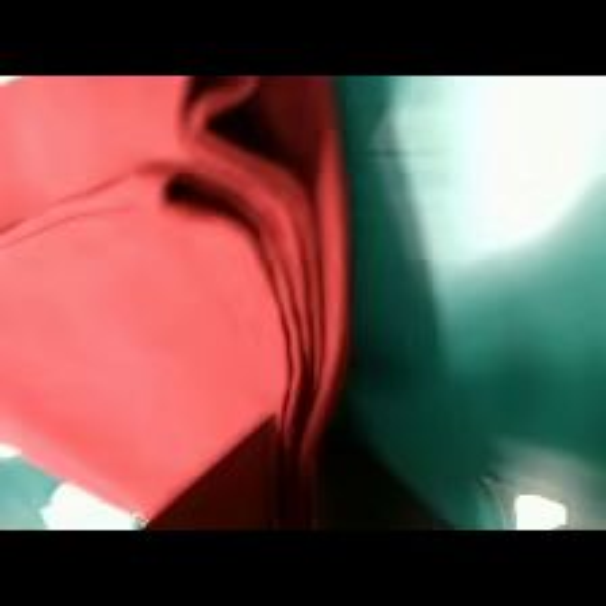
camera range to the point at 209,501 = 4.4 in
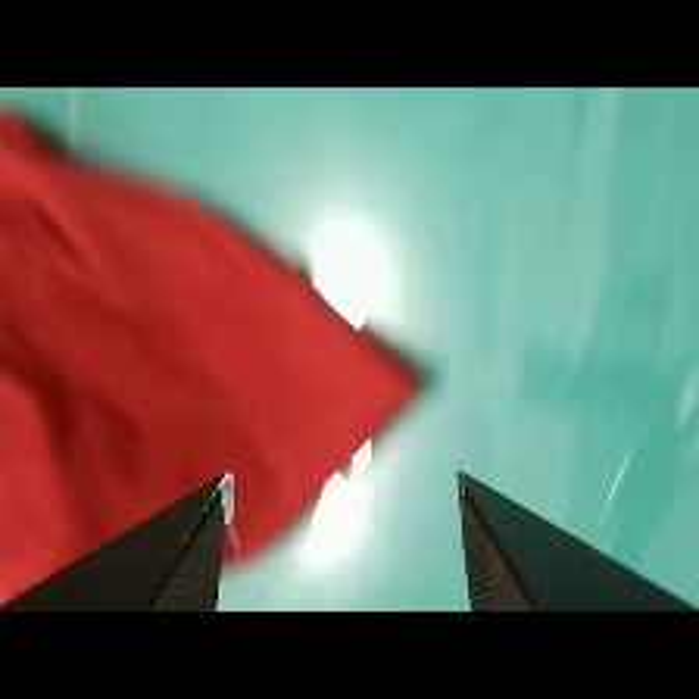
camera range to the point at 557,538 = 5.3 in
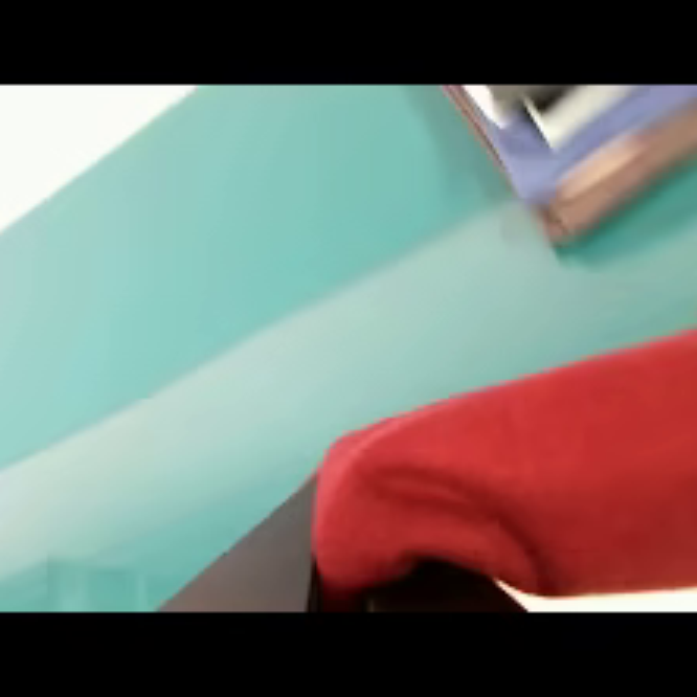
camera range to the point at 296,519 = 5.4 in
